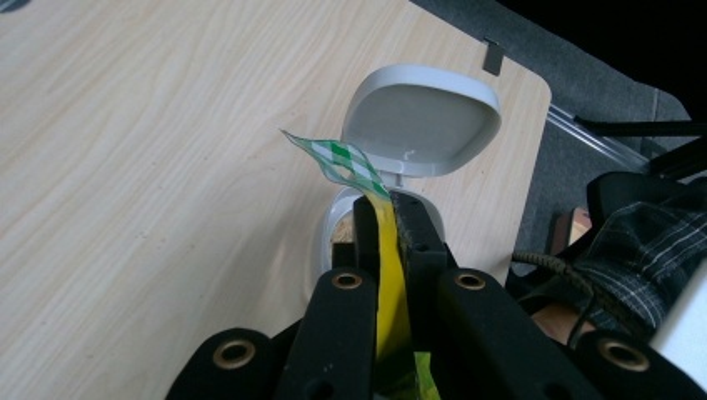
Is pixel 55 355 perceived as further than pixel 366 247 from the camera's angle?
Yes

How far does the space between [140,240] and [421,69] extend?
9.34 inches

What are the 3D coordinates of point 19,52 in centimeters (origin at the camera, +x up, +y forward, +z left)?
(12.2, 29.7, 27.5)

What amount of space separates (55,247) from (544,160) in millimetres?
1353

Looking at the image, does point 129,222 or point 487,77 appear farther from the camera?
point 487,77

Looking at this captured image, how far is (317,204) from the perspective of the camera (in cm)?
31.5

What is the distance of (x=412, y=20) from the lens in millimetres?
422

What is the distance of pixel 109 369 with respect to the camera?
0.238 metres

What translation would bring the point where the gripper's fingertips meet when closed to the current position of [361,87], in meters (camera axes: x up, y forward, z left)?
(0.058, 0.054, 0.007)

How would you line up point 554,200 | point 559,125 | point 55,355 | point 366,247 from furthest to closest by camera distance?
point 559,125 > point 554,200 > point 55,355 > point 366,247

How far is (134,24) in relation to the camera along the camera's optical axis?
33.2cm

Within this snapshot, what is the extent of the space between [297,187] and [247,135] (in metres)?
0.065

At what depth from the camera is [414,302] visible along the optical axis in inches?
3.15

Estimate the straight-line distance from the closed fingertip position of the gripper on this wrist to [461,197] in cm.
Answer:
26.0

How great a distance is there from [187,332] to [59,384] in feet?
0.257

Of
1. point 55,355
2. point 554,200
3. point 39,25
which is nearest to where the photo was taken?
point 55,355

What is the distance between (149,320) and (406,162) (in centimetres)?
20.9

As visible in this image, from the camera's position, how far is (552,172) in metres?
1.256

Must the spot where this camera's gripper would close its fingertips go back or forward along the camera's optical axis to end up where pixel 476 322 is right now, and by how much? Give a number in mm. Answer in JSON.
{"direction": "back", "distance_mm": 53}

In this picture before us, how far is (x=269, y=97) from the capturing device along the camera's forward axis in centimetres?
34.0

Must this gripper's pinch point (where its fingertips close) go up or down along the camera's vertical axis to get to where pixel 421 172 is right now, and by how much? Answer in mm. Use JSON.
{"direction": "up", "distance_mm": 23}

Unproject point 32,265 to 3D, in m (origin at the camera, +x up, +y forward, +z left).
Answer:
(-0.046, 0.248, 0.221)

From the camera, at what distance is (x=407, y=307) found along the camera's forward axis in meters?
0.080

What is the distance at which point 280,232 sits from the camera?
0.979ft

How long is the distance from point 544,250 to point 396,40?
98.6cm

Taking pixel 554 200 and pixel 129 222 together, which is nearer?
pixel 129 222

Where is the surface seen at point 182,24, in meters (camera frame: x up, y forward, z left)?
(0.169, 0.344, 0.163)
